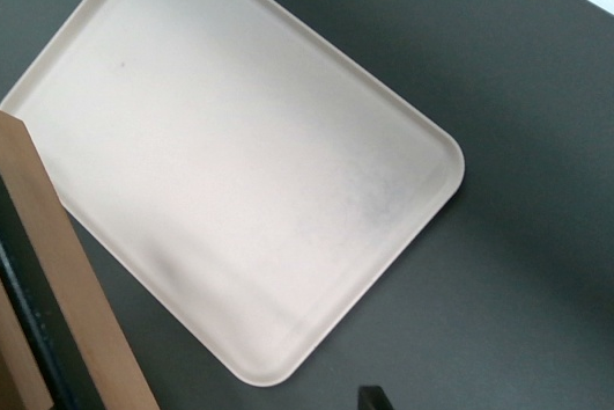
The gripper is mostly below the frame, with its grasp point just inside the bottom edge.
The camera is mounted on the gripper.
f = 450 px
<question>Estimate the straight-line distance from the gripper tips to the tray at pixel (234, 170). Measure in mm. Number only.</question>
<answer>277</answer>
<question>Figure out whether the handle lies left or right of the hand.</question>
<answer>left</answer>
